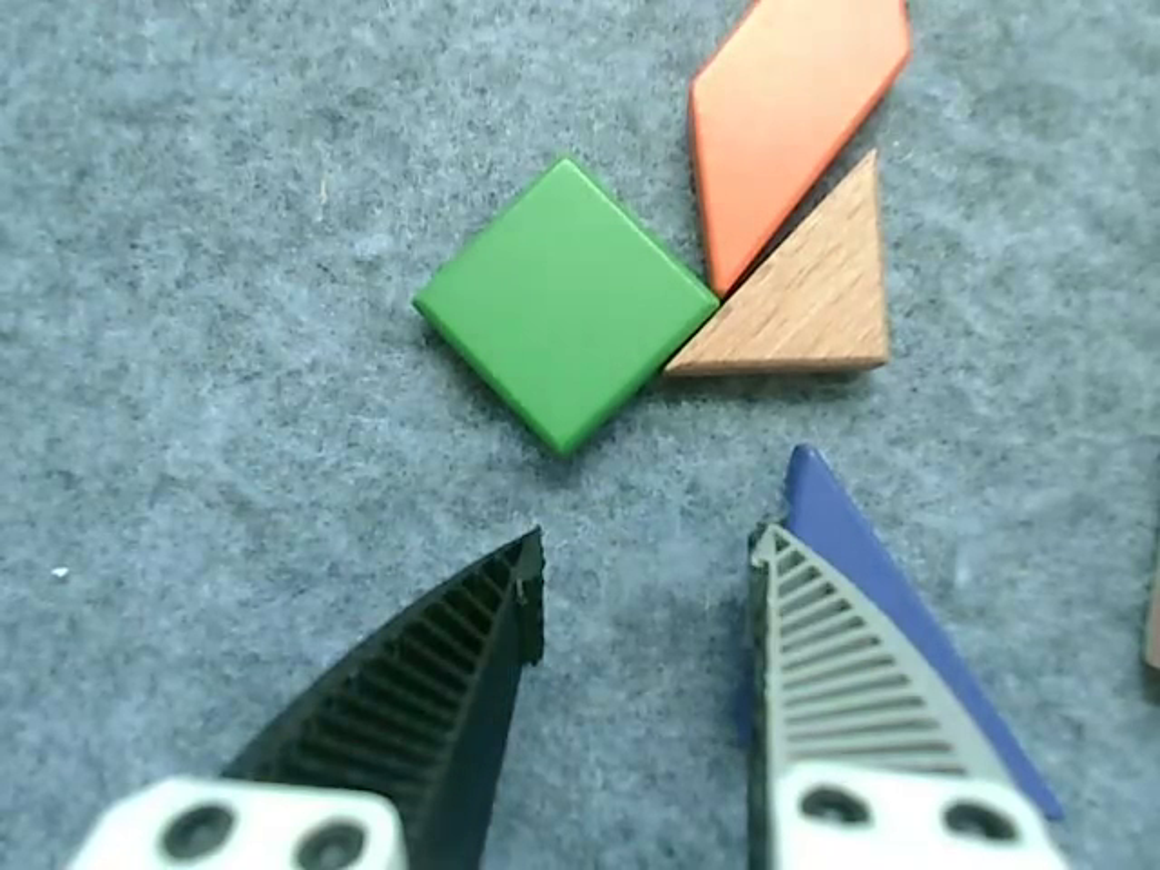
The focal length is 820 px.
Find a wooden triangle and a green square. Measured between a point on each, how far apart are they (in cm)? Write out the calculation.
Wooden triangle: pixel (807, 292), depth ≈ 12.7 cm
Green square: pixel (566, 301), depth ≈ 12.8 cm
Offset in the image plane ≈ 3.8 cm
Depth offset = 12.8 - 12.7 = 0.1 cm
Total distance = √(offset in the image plane² + depth offset²) = √(3.8² + 0.1²) = 3.8 cm
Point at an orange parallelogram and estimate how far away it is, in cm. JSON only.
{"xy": [796, 109], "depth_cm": 12.9}
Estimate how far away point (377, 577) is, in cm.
13.4
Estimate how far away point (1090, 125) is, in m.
0.136
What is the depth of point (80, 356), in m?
0.140
